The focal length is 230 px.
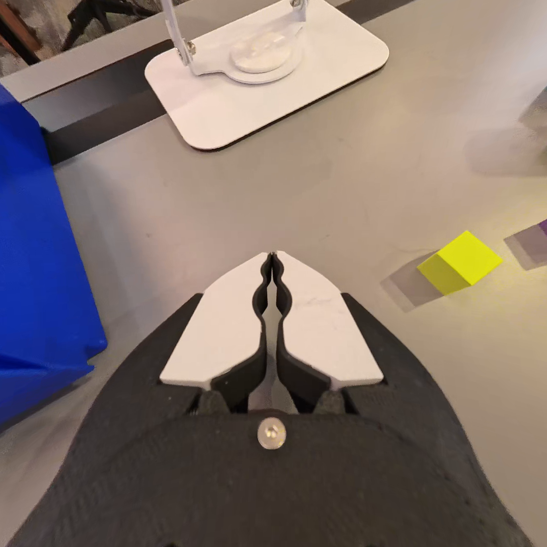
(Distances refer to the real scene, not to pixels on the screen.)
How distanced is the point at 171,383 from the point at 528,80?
1.182 ft

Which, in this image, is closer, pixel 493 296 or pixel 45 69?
pixel 493 296

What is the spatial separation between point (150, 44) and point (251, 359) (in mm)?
393

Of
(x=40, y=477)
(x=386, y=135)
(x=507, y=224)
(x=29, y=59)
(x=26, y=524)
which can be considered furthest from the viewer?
(x=29, y=59)

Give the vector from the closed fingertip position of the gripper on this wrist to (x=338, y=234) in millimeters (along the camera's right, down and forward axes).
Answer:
(49, -19, 31)

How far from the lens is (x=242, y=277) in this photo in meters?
0.104

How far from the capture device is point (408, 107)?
21.0 centimetres

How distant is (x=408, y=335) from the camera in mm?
146

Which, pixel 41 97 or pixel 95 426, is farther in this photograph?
pixel 41 97

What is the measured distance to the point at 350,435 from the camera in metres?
0.049

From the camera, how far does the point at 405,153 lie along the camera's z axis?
0.633 feet

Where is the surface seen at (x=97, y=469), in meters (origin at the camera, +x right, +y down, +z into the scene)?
(-0.036, 0.040, 0.047)

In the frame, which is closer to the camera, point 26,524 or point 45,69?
point 26,524

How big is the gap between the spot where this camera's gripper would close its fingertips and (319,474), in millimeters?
111

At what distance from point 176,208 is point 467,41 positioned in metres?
0.333

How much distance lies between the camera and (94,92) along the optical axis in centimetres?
25.5

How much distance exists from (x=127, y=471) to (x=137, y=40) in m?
0.426

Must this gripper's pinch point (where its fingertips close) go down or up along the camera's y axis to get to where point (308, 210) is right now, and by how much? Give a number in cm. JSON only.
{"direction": "up", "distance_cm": 4.0}

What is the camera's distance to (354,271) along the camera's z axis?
163mm

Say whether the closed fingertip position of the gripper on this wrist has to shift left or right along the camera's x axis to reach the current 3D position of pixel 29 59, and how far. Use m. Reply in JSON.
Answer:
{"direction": "left", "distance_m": 1.219}

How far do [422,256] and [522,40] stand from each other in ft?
0.871

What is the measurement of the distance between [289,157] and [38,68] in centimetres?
34.5

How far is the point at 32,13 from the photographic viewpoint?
71.09 inches

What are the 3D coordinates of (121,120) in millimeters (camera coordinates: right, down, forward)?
(-156, -158, 236)

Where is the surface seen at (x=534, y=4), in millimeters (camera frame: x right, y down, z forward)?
(274, -283, 242)

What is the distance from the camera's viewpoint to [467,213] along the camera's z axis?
0.170m

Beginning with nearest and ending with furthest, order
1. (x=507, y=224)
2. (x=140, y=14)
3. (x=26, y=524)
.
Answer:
(x=26, y=524)
(x=507, y=224)
(x=140, y=14)
